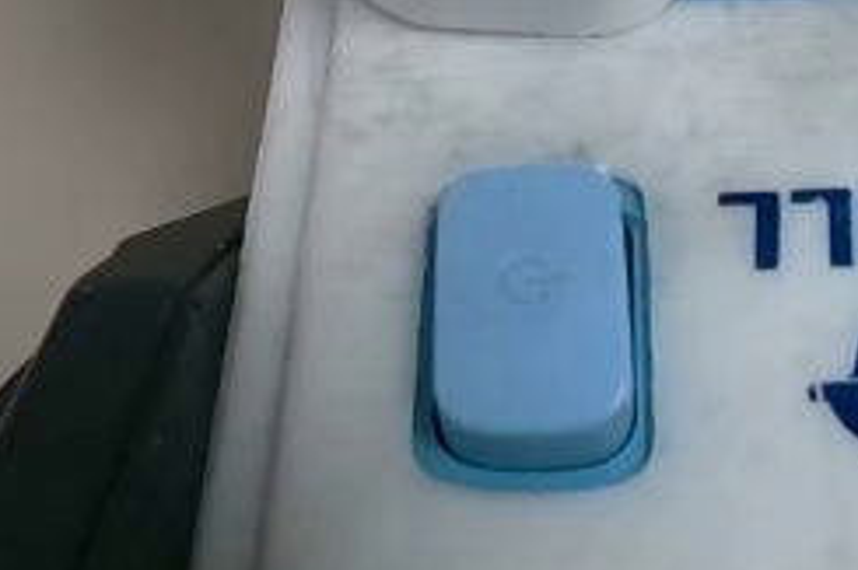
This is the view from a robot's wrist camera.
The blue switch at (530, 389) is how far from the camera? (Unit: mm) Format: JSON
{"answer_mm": 72}
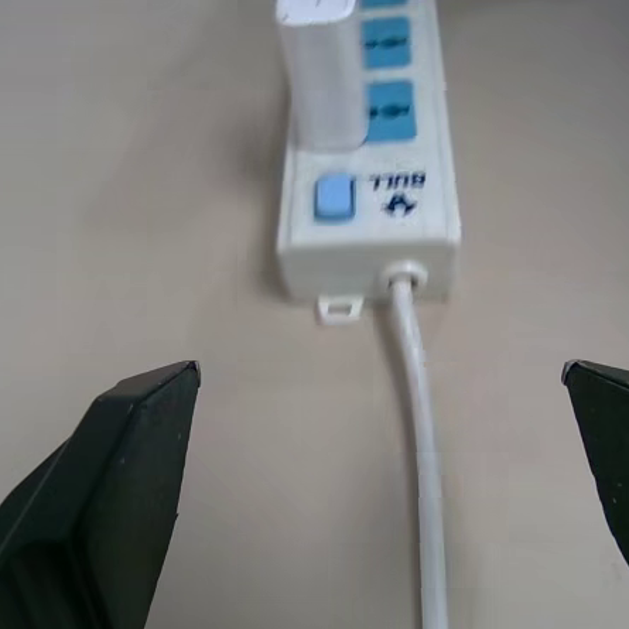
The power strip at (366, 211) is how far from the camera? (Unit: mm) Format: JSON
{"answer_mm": 176}
